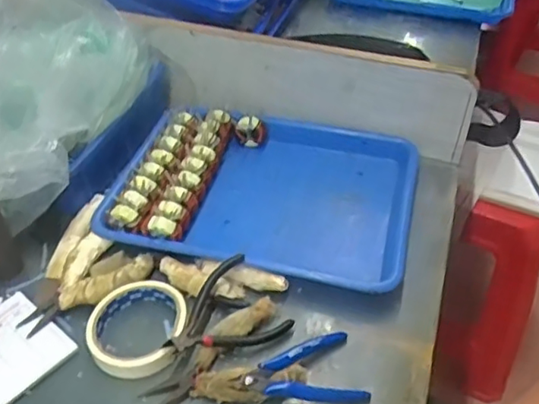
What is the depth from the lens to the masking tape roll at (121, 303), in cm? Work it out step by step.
Opposite edges: (85, 329), (183, 329)
Real size parallel to the image plane ≈ 9.1 cm
Size in the image = 183 - 85 = 98 px
Focal length ≈ 580 px
Depth = focal length * real size / size in the image = 580 * 9.1 / 98 = 53.9 cm
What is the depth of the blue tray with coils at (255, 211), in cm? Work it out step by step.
Opposite edges: (117, 177), (410, 233)
Real size parallel to the image plane ≈ 34.5 cm
Size in the image = sqrt((410 - 117)^2 + (233 - 177)^2) = 298 px
Depth = focal length * real size / size in the image = 580 * 34.5 / 298 = 67.1 cm
